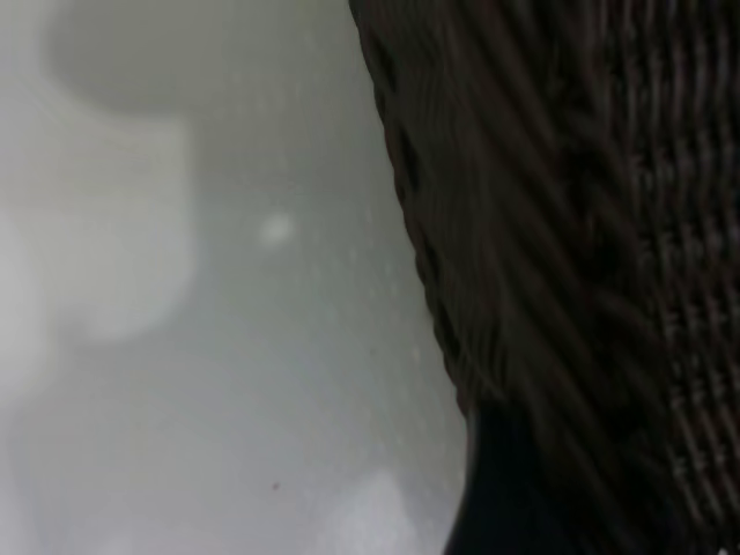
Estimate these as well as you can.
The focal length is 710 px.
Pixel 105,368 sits 191mm from the camera.
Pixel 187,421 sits 198mm from the camera.
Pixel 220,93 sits 185mm from the camera.
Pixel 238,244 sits 192mm from the camera.
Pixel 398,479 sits 215mm from the camera.
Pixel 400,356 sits 208mm from the camera.
